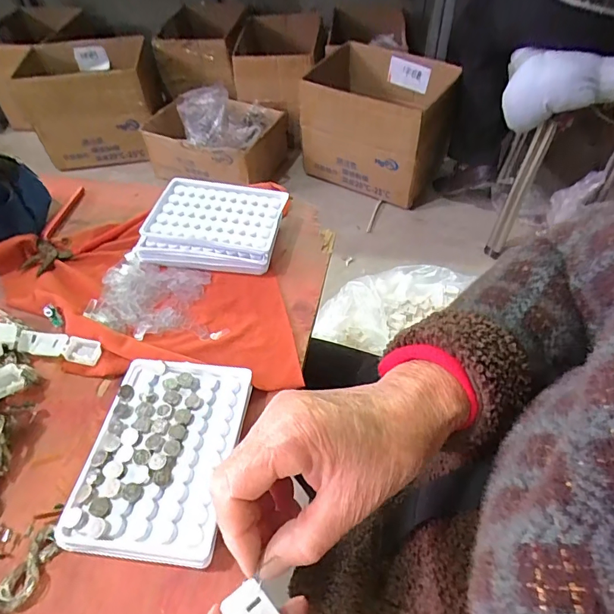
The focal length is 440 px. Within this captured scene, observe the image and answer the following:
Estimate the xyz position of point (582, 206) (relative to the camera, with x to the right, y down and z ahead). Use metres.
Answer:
(0.773, -0.283, 1.247)

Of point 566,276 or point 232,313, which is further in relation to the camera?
point 232,313

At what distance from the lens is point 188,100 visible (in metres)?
1.400

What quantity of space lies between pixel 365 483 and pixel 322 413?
39mm

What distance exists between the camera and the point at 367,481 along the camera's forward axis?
21.5 cm

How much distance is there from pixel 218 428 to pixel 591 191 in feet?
4.264

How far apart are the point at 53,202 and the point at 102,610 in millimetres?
443

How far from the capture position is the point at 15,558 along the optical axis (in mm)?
277

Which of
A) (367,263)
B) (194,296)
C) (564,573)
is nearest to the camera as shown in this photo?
(564,573)

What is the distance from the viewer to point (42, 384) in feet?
1.180

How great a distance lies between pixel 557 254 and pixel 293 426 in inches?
9.49

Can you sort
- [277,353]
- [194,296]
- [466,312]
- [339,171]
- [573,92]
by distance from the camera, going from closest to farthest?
[466,312] < [277,353] < [194,296] < [573,92] < [339,171]

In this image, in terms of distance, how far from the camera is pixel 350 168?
1.346 m

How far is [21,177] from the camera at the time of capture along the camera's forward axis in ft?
1.554

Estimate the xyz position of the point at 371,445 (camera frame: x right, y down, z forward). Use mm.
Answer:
(31, 67, 215)

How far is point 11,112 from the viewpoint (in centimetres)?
176.8

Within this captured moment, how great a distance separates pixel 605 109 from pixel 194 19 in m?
1.702

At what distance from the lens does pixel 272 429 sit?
211 millimetres

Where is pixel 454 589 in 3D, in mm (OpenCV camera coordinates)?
(83, 159, 250)

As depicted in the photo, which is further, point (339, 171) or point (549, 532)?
point (339, 171)

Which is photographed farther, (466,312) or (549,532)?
(466,312)

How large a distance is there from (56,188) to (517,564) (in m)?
0.613

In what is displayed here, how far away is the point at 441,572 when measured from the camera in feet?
0.855
